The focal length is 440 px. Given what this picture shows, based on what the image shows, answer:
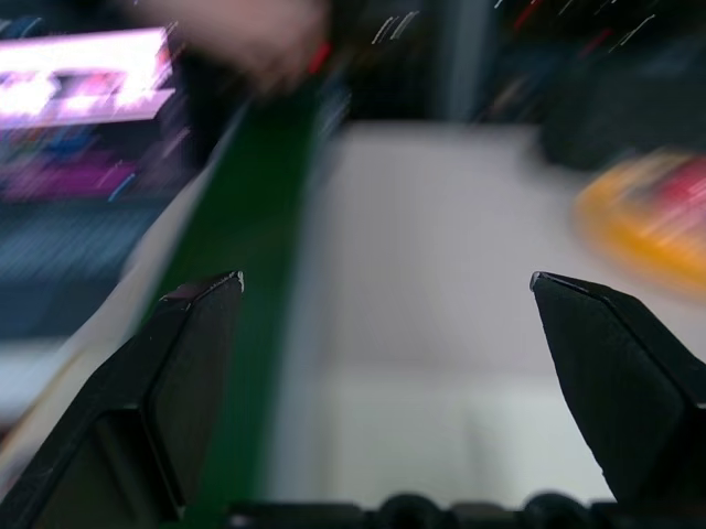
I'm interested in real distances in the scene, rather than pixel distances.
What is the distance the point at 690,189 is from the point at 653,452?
1.154 feet

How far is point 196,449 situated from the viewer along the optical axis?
0.241 feet

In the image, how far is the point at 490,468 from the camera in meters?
0.199

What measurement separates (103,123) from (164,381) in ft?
1.903

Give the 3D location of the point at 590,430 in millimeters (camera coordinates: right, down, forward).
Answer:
(44, 31, 81)

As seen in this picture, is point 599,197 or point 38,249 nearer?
point 599,197

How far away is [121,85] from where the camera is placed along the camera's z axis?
0.521m

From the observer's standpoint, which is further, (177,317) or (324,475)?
(324,475)

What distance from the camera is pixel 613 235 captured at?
32.8 centimetres

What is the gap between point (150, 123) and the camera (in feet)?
1.752

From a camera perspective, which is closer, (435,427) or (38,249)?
(435,427)

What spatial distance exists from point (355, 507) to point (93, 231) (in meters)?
0.534

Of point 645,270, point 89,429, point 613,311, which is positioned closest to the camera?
point 89,429

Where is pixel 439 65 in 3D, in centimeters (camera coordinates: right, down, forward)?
(17.0, -39.5, 85.3)

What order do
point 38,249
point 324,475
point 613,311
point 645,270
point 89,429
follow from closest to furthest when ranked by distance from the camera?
1. point 89,429
2. point 613,311
3. point 324,475
4. point 645,270
5. point 38,249

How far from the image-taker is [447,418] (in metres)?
0.219

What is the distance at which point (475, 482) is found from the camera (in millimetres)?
195

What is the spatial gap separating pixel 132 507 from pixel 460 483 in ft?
0.549

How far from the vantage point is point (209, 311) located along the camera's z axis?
0.272 feet

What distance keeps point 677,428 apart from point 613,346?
0.016 meters

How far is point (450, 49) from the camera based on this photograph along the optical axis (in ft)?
2.612

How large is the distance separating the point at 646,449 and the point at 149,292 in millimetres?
184

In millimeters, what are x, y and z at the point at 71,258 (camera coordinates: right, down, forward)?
(-297, -9, 458)
